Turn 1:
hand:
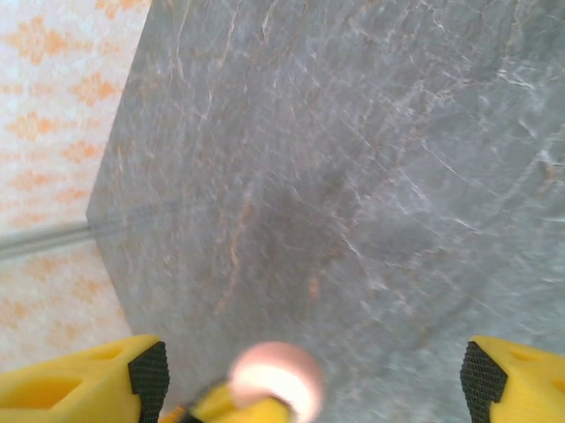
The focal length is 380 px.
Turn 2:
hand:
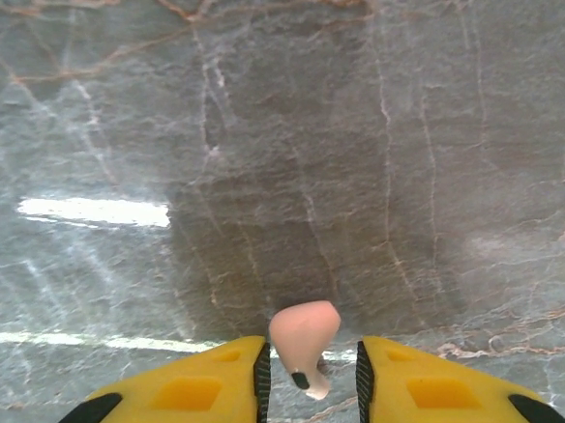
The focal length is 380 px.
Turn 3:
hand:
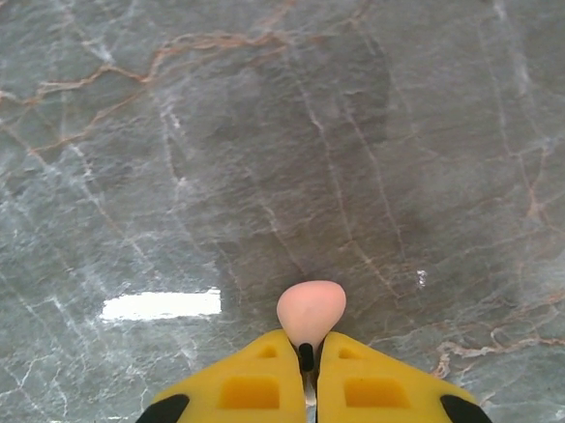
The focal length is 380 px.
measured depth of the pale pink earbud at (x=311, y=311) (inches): 4
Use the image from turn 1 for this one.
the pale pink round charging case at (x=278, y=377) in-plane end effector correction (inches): left: 1, down: 3
